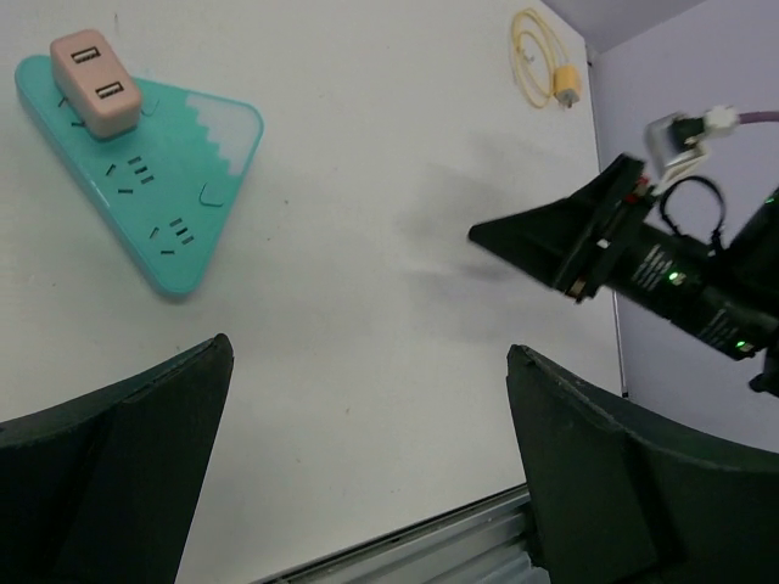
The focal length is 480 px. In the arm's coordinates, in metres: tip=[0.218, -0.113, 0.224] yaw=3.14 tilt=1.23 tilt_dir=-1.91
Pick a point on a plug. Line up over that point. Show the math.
Plug: at (90, 76)
Where the gripper would land: (152, 374)
Error right in the image ≈ -0.069 m
Error up in the image ≈ 0.138 m
Image right, in the arm's axes = (cos(yaw), sin(yaw)) = (cos(3.14), sin(3.14)) = (-1.000, 0.002)
Image up, in the arm's axes = (-sin(yaw), cos(yaw)) = (-0.002, -1.000)
Move = error right · image right + error up · image up = -0.069 · (-1.000, 0.002) + 0.138 · (-0.002, -1.000) = (0.069, -0.138) m
Target = tip + move = (0.218, -0.113) + (0.069, -0.138) = (0.287, -0.251) m
Distance to move = √(0.069² + (-0.138)²) = 0.154 m
Lined up already (within 0.02 m)? 0.154 ≥ 0.02, so no
